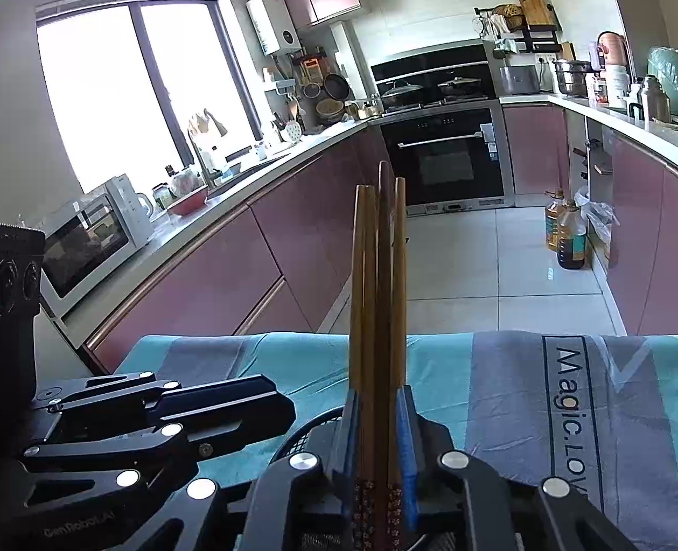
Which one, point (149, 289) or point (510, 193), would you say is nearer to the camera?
point (149, 289)

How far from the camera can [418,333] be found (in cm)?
137.8

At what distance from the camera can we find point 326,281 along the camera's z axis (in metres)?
1.575

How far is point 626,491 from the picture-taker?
4.41 inches

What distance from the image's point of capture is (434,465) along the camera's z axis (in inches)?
2.90

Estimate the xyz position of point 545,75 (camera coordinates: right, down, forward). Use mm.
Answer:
(1334, -1449, 1638)

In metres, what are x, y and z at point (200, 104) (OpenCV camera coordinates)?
(-0.883, -1.086, 1.751)

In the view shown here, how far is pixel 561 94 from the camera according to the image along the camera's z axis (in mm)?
1429

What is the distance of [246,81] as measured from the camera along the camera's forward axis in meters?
2.025

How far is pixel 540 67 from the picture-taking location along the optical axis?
1651 mm

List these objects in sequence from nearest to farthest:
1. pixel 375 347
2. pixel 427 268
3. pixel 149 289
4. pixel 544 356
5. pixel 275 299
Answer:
pixel 375 347 < pixel 544 356 < pixel 149 289 < pixel 275 299 < pixel 427 268

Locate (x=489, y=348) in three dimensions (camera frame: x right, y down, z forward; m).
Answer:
(0.125, 0.059, 0.251)

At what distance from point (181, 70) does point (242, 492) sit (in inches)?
88.36

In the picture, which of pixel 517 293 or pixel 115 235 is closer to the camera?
pixel 115 235

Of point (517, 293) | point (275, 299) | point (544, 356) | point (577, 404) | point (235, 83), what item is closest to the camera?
point (577, 404)

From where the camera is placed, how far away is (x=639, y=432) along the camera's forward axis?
13.9cm

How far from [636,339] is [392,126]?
2.190 meters

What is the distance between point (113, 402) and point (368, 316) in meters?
0.126

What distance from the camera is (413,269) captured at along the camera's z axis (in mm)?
1812

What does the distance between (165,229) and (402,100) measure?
185.6cm

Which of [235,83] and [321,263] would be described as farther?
[235,83]

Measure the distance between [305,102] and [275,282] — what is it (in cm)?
181.6

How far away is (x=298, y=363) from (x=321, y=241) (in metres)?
1.269
